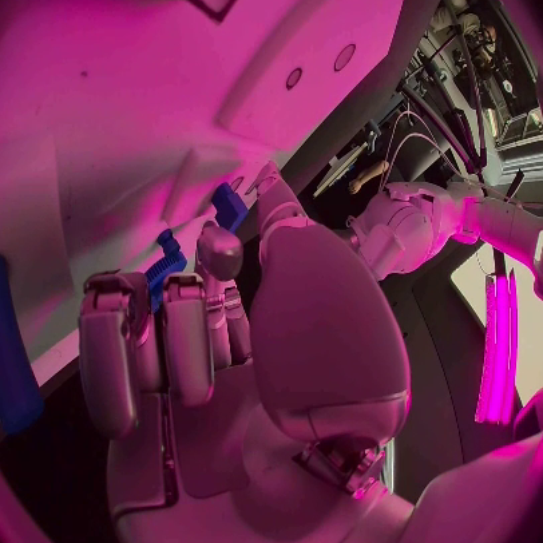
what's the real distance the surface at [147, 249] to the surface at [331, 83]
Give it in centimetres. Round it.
18 cm
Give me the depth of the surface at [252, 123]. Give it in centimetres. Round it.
9 cm
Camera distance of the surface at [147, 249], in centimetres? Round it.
12 cm
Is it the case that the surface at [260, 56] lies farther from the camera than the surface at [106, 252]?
no
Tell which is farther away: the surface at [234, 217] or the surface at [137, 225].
the surface at [234, 217]
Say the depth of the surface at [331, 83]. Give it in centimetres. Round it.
11 cm
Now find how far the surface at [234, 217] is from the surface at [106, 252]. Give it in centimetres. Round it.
9 cm
